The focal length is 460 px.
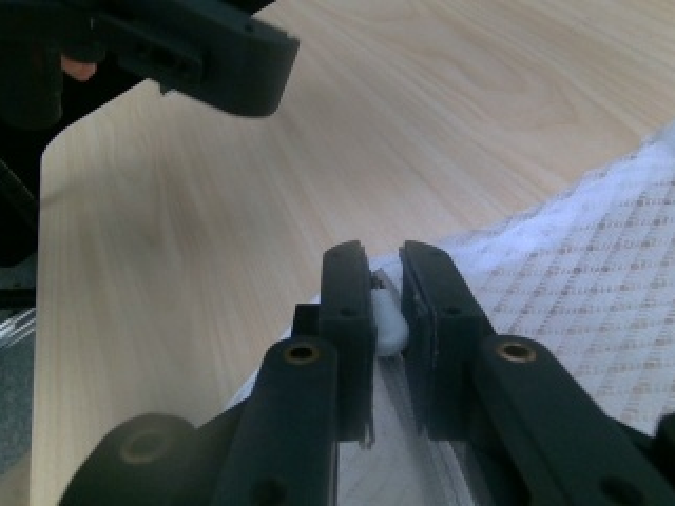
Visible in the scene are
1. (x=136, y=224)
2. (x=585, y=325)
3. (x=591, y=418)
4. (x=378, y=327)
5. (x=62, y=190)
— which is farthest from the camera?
(x=62, y=190)

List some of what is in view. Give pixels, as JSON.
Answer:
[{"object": "mesh", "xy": [659, 296]}]

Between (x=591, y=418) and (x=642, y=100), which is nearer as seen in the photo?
(x=591, y=418)

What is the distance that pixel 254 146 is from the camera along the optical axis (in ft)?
0.801

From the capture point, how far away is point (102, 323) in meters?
0.209

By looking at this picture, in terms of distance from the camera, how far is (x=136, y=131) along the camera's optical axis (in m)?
0.295

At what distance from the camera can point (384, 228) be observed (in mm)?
183

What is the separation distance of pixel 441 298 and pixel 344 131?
160 millimetres

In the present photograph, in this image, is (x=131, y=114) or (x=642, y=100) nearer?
(x=642, y=100)

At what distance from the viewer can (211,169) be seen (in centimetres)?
24.5

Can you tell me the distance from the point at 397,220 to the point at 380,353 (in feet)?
0.330

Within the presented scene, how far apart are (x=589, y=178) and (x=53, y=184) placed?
0.303 metres

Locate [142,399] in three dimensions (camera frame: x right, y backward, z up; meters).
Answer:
(-0.076, -0.178, -0.057)

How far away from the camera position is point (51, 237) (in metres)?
0.262

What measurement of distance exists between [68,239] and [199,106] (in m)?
0.110

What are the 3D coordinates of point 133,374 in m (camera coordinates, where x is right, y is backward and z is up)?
(-0.083, -0.187, -0.049)

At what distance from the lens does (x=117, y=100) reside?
332mm

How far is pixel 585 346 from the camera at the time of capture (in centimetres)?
11.1
